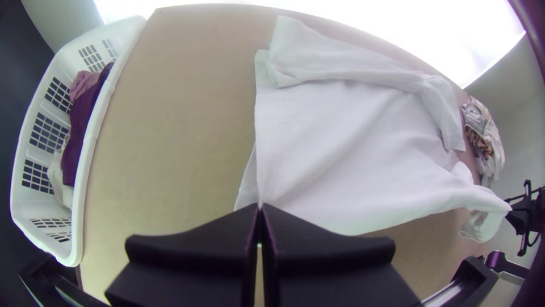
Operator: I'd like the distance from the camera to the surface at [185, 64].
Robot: 29.6 centimetres
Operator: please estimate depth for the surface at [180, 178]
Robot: 24.3 centimetres
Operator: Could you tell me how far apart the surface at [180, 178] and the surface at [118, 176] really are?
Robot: 10.3 centimetres
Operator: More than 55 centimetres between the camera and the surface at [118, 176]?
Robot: no
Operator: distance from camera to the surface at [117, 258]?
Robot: 19.8 centimetres
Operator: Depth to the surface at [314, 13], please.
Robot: 40.4 centimetres
